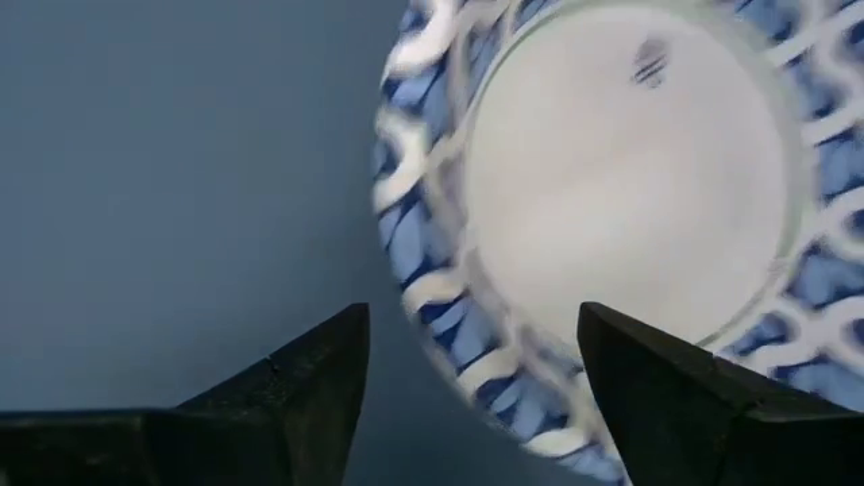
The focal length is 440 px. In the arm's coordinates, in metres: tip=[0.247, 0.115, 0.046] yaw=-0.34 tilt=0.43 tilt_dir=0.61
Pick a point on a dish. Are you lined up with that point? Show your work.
Dish: at (554, 208)
Going straight down, the gripper lands at: (474, 323)
Offset right in the picture ≈ 0.043 m
Offset up in the picture ≈ 0.033 m
Picture right, in the arm's axes = (cos(yaw), sin(yaw)) = (cos(-0.34), sin(-0.34)) = (0.943, -0.333)
Picture up, in the arm's axes = (-sin(yaw), cos(yaw)) = (0.333, 0.943)
Move = offset right · picture right + offset up · picture up = 0.043 · (0.943, -0.333) + 0.033 · (0.333, 0.943) = (0.052, 0.017) m
New position = tip + move = (0.247, 0.115) + (0.052, 0.017) = (0.299, 0.132) m
Distance to move = √(0.052² + 0.017²) = 0.055 m
Lined up (within 0.02 m)? 0.055 ≥ 0.02, so no
